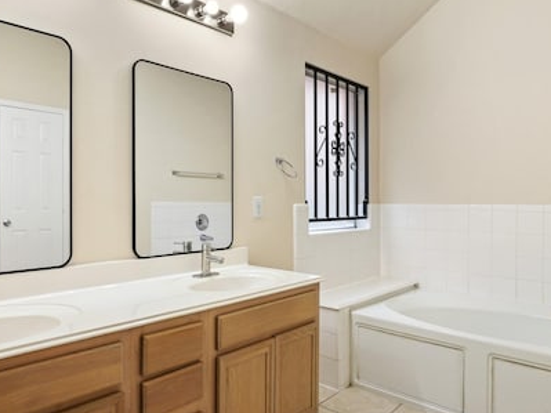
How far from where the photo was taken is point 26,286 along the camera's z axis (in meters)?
1.54

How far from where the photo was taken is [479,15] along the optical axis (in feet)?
10.2

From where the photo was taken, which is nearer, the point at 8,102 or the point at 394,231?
the point at 8,102

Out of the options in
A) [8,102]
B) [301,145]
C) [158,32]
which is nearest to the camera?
[8,102]

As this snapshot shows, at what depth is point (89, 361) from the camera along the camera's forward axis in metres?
1.20

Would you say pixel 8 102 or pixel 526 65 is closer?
pixel 8 102

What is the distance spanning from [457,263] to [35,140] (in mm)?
2948

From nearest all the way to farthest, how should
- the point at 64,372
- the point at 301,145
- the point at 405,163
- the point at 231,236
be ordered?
the point at 64,372 < the point at 231,236 < the point at 301,145 < the point at 405,163

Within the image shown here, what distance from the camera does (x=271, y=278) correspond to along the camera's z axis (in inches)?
81.9

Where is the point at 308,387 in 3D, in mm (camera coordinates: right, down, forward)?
(151, 852, 2055)

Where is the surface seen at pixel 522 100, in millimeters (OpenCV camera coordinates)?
(1688, -734, 2996)

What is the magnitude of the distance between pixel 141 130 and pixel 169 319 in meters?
0.92

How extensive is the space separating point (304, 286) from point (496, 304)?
1753 mm

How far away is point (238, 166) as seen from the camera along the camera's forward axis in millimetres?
2414

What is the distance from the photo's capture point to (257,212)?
2.52m

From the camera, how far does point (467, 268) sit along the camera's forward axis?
3.26 metres

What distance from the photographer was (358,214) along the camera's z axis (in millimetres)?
3538

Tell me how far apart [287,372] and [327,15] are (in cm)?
225

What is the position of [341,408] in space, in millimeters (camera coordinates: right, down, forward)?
(367, 1132, 2465)

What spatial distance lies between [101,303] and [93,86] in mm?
902

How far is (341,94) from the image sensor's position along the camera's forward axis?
3367 millimetres

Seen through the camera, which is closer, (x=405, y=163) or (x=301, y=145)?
(x=301, y=145)

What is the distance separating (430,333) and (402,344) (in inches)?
7.5
